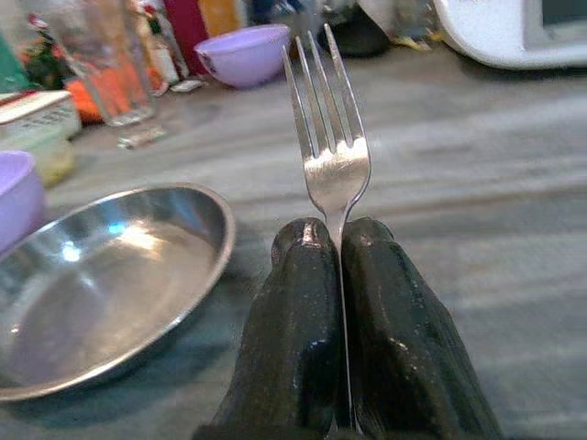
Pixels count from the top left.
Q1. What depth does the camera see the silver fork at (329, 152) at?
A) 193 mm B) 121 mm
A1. B) 121 mm

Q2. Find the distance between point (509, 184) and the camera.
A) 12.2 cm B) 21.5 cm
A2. B) 21.5 cm

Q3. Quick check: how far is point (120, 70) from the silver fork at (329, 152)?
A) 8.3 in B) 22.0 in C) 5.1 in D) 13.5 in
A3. D) 13.5 in

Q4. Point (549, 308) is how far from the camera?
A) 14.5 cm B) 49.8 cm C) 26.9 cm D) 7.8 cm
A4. A) 14.5 cm

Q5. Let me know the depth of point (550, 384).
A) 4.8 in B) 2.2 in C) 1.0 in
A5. A) 4.8 in

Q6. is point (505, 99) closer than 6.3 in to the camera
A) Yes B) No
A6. B) No

